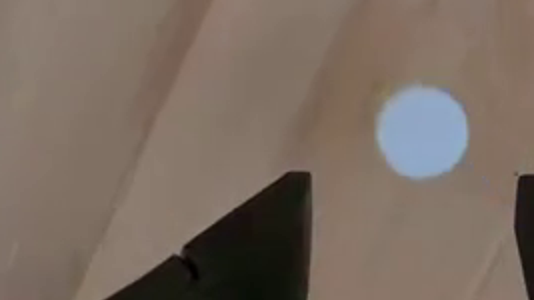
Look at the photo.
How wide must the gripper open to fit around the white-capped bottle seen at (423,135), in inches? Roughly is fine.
1
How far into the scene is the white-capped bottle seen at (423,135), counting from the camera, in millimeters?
183
